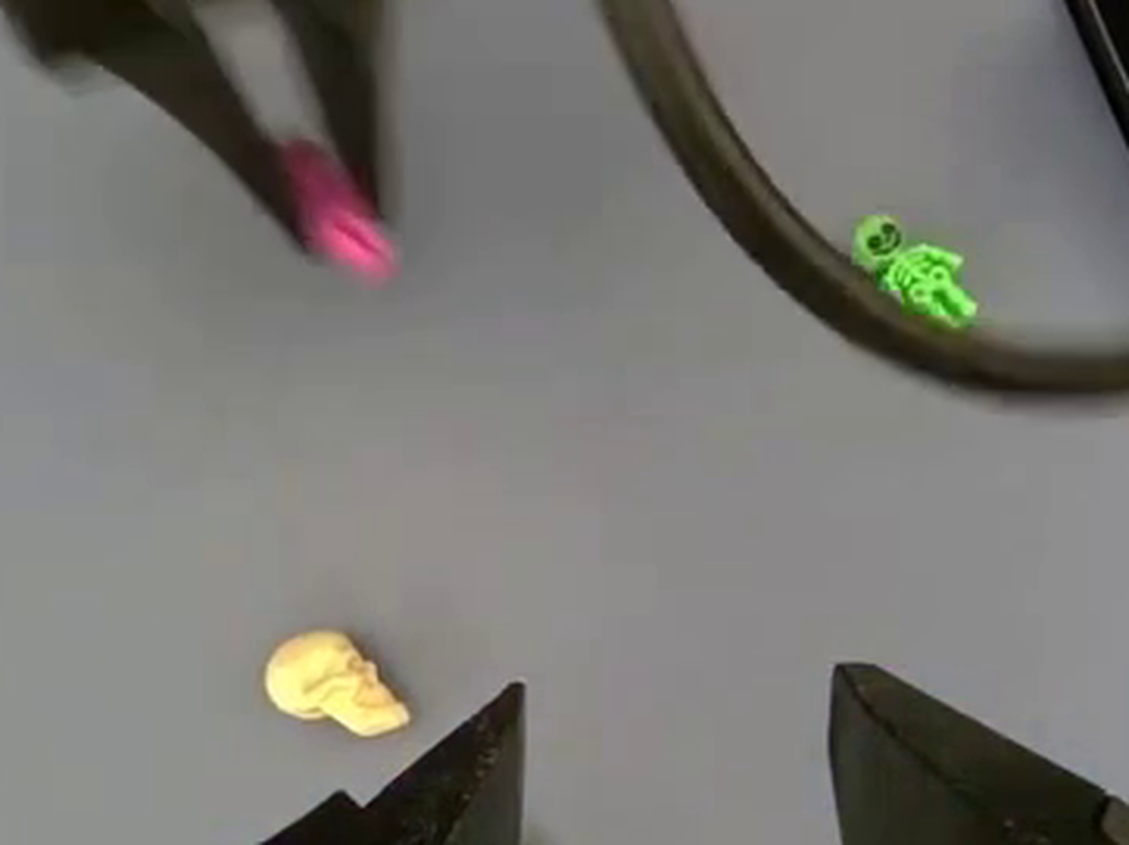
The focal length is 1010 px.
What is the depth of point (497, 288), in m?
0.259
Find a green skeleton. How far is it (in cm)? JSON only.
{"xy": [915, 266], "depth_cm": 23.9}
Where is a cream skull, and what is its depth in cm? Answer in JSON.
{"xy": [325, 684], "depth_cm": 23.1}
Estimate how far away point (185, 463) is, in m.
0.258
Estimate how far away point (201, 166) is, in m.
0.268
